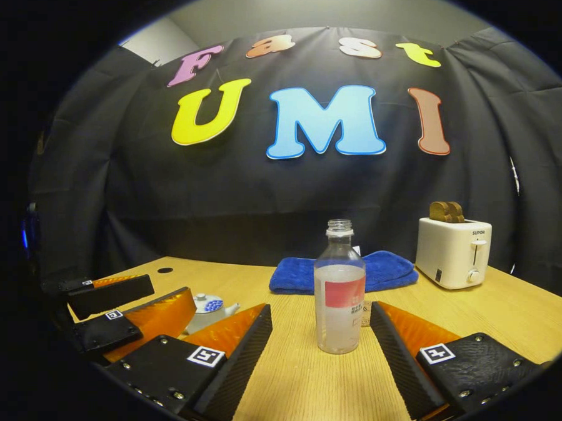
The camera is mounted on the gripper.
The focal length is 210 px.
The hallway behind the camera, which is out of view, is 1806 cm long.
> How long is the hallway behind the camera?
1806 cm
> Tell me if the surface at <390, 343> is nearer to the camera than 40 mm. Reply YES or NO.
NO.
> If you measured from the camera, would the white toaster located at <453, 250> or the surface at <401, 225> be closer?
The white toaster located at <453, 250>.
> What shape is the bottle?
Roughly cylindrical with a narrower neck
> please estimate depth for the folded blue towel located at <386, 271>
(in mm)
381 mm.
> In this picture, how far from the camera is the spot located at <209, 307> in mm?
219 mm.
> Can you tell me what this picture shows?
A gripper's view of a wooden table with a clear bottle, a blue towel and a white toaster holding bread, in front of a black curtain with colorful letters reading "Fast UMI".
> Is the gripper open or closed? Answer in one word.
Open
